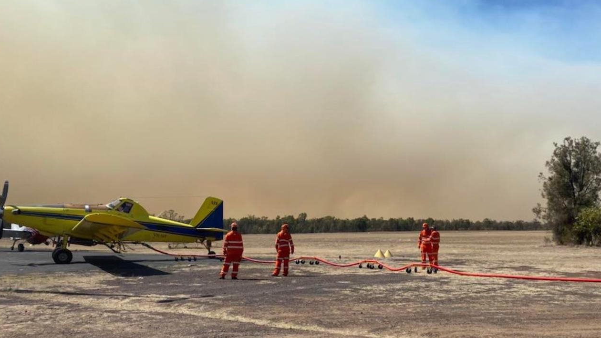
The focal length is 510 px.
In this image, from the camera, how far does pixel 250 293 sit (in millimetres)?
13324

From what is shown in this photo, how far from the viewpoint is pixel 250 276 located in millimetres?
17848

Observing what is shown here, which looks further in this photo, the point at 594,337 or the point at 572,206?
the point at 572,206

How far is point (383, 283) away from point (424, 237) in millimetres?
6365

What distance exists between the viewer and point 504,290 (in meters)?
14.0

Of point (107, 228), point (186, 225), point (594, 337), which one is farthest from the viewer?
point (186, 225)

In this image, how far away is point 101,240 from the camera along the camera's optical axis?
2187 cm

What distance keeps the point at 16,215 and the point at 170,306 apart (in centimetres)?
1340

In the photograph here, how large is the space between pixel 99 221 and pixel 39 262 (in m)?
4.73

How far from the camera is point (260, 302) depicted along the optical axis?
11981 mm

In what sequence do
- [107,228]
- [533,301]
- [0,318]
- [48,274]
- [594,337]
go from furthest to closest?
[107,228] > [48,274] > [533,301] > [0,318] > [594,337]

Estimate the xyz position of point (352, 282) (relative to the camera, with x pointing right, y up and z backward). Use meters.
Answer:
(1.62, -3.53, -15.74)

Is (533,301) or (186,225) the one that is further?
(186,225)

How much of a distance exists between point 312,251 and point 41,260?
17983 millimetres

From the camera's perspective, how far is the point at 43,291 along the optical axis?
13.6 meters

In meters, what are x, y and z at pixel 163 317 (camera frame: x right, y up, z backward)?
(-2.71, -2.93, -10.03)

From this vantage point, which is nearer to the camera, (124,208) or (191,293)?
(191,293)

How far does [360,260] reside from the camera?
1054 inches

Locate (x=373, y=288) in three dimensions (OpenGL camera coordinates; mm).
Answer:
(2074, -3391, -14389)

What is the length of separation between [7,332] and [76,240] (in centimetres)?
1444

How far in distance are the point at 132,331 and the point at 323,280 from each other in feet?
28.7

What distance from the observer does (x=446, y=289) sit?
1418cm

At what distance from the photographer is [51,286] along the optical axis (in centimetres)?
1462
